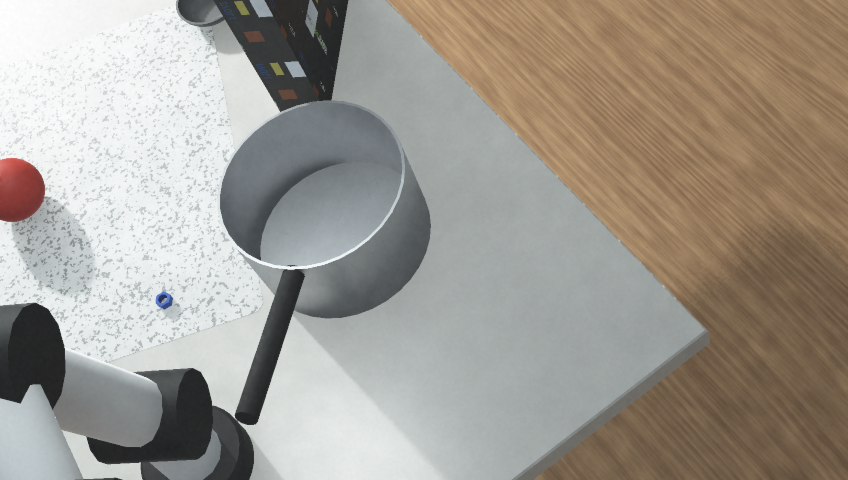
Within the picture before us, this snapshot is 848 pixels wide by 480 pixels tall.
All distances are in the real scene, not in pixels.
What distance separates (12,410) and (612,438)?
3.956 ft

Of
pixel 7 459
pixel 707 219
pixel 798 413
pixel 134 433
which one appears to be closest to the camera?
pixel 7 459

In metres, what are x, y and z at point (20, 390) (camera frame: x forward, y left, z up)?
(1.028, 0.291, -0.108)

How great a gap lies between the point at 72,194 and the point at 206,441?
45.3 centimetres

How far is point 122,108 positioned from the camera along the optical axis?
1.712m

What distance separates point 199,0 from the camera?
1761 mm

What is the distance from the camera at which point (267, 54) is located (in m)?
1.531

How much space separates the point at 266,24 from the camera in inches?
58.42

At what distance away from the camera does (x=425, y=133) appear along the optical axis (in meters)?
1.580

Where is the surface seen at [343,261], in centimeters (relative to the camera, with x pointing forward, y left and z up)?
(139.5, 7.9, -2.1)

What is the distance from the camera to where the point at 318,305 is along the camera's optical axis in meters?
1.467

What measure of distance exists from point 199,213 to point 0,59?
1.314ft

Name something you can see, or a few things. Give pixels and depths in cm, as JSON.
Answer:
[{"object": "pot", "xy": [319, 214], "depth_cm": 155.8}]

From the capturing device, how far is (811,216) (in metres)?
2.166

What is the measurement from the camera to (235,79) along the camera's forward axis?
1.690 meters

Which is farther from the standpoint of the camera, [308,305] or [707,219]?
[707,219]

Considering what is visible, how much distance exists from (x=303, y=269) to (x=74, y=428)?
11.91 inches

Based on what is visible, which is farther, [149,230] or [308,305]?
[149,230]
